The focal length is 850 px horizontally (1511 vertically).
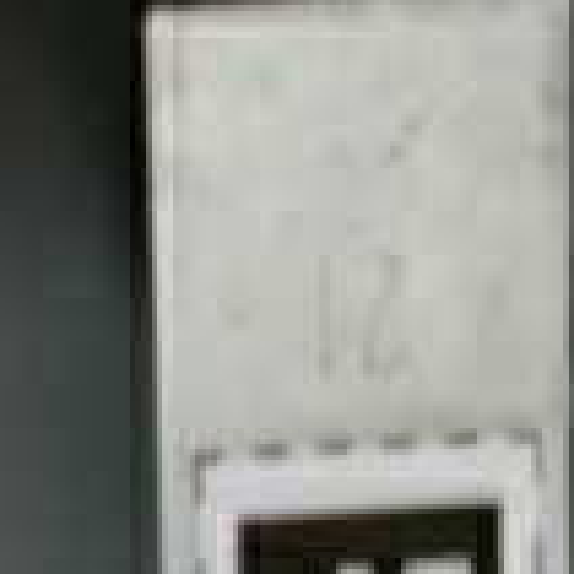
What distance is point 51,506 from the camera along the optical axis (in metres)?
0.11

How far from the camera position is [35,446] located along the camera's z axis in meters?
0.11

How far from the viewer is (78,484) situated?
110 mm

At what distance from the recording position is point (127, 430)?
10.9 centimetres

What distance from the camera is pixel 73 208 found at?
4.00 inches

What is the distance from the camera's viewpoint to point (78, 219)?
0.10 meters

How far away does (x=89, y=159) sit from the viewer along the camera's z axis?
0.10 metres

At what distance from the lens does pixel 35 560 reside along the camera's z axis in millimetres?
111

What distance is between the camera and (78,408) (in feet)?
0.35
